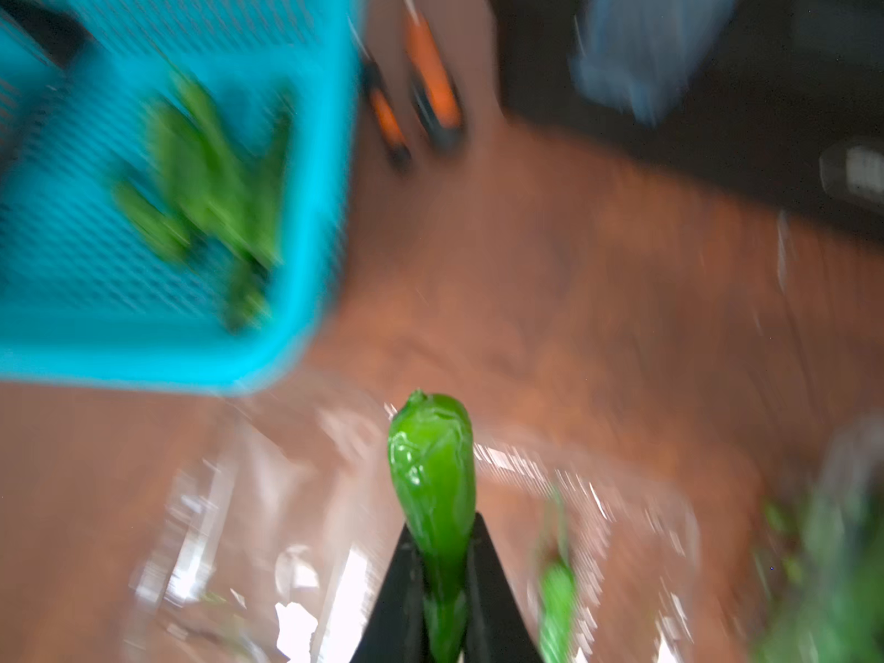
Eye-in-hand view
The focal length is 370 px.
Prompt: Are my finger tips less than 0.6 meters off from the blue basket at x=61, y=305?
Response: Yep

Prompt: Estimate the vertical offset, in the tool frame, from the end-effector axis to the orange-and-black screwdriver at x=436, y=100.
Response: The gripper should go 4.1 inches up.

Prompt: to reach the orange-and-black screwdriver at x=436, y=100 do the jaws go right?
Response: Nope

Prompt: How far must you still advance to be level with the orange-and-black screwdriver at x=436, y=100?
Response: Looks like 8.1 inches.

